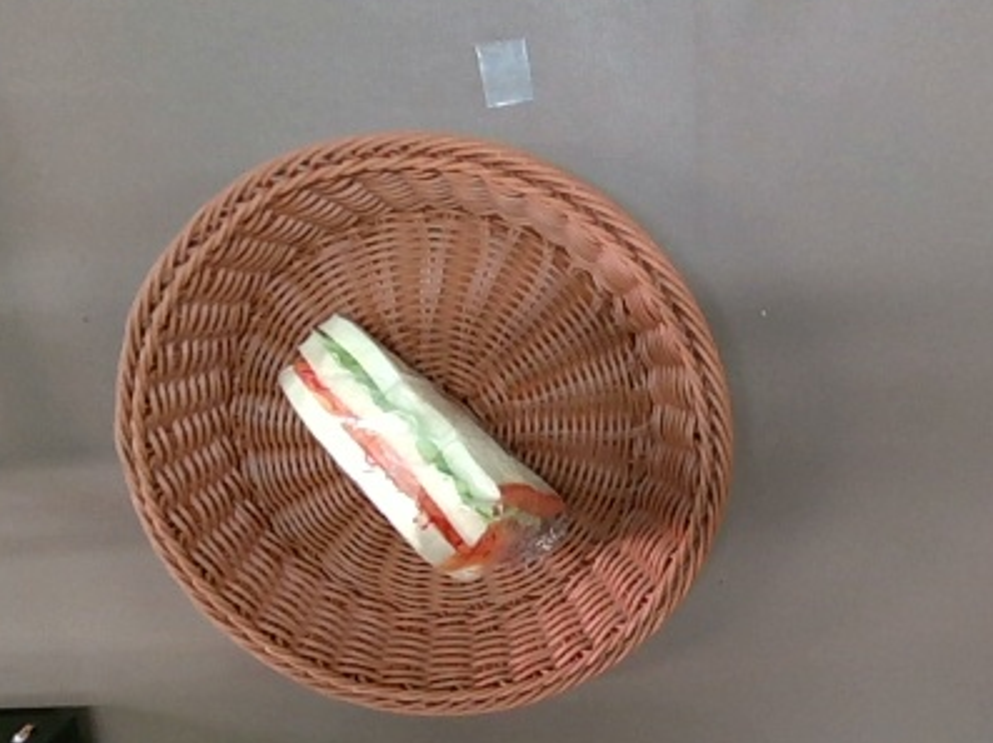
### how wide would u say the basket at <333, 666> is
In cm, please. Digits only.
29.5

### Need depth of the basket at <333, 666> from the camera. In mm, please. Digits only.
505

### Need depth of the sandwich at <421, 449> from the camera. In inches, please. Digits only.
16.7

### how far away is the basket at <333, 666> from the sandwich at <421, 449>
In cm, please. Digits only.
15.6

